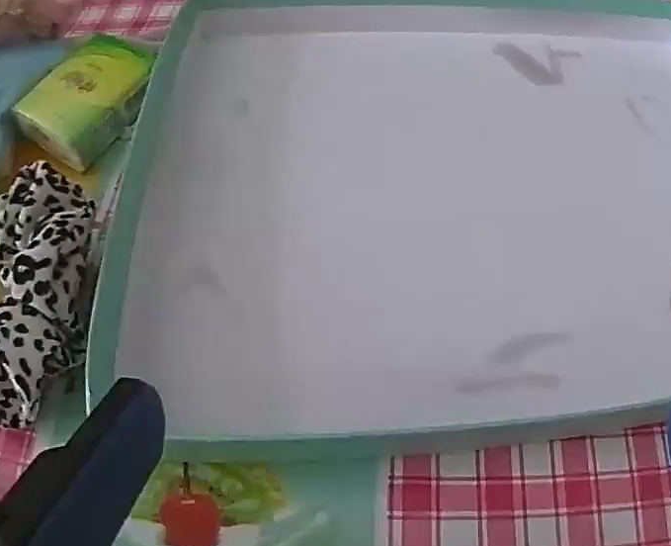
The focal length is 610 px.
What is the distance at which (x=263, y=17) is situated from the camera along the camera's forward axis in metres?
0.30

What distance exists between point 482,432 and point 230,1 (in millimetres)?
247

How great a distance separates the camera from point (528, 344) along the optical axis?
20.8 centimetres

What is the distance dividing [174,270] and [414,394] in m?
0.10

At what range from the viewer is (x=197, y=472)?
0.620ft

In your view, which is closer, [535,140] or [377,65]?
[535,140]

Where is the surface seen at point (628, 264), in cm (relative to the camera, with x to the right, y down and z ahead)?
(11.7, -0.1, 22.5)

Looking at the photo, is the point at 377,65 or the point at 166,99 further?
the point at 377,65

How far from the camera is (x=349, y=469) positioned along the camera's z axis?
18.8 centimetres

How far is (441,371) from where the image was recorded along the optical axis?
20.5cm

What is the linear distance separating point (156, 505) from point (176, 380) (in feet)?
0.15

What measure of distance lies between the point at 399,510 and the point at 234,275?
0.343 feet

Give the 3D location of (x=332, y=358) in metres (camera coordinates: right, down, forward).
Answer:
(-0.001, 0.030, 0.209)

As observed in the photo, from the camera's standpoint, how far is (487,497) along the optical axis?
18.1cm

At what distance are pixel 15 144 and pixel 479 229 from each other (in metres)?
0.22

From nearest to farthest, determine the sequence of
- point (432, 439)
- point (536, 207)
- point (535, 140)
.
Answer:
1. point (432, 439)
2. point (536, 207)
3. point (535, 140)

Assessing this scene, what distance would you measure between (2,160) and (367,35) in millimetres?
200

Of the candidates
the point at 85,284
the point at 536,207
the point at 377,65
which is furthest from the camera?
the point at 377,65

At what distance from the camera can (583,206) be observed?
242 mm

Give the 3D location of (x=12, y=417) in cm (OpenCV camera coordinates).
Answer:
(-11.4, 5.3, 18.8)

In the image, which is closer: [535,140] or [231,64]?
[535,140]

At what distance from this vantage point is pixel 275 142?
0.871 ft

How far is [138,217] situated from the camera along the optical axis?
0.745 ft
